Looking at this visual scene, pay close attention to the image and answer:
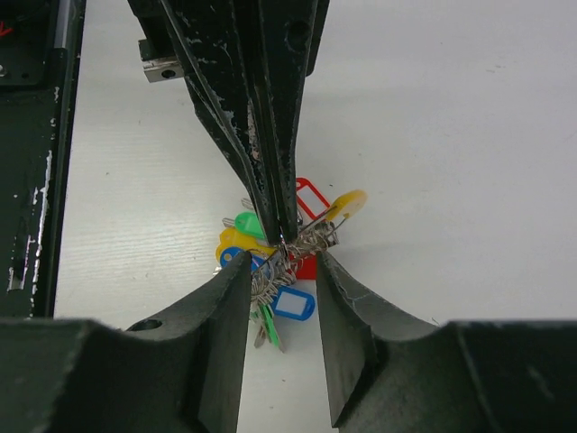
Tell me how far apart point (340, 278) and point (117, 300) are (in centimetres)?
23.0

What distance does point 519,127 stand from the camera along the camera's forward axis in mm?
378

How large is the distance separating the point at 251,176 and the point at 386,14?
38.3 cm

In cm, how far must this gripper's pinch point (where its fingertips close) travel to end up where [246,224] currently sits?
15.5

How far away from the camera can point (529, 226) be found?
0.34m

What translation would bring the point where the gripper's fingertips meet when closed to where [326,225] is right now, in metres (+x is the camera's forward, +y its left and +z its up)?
(0.035, -0.022, 0.013)

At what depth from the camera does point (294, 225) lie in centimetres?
14.4

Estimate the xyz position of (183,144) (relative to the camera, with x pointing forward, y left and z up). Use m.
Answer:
(0.328, 0.098, 0.068)

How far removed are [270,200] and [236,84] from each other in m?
0.04

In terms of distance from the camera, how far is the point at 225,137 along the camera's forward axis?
0.15 m

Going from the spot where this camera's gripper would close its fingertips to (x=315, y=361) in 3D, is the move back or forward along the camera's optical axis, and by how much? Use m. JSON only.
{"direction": "forward", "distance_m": 0.127}

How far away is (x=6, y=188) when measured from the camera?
293 mm

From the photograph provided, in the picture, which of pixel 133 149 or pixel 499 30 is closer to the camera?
pixel 133 149

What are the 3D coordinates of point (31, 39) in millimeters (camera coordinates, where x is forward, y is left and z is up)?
(337, 249, 172)

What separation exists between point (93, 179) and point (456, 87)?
38.3 cm

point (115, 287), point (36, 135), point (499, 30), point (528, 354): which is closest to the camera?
point (528, 354)

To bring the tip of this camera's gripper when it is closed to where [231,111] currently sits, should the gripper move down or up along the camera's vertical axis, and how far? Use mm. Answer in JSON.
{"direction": "up", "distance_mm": 52}

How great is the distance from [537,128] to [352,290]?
398mm

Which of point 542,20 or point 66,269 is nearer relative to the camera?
point 66,269

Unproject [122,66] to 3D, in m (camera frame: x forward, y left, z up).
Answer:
(0.350, 0.167, 0.152)

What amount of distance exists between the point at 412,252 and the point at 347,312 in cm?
25.2

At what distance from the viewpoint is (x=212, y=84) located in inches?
4.34

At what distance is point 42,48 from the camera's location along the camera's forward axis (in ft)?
1.10

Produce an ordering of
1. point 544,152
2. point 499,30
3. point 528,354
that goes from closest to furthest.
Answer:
point 528,354
point 544,152
point 499,30

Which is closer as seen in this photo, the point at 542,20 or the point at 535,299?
the point at 535,299

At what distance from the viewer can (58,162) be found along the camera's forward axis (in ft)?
1.01

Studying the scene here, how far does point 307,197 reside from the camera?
32.1 cm
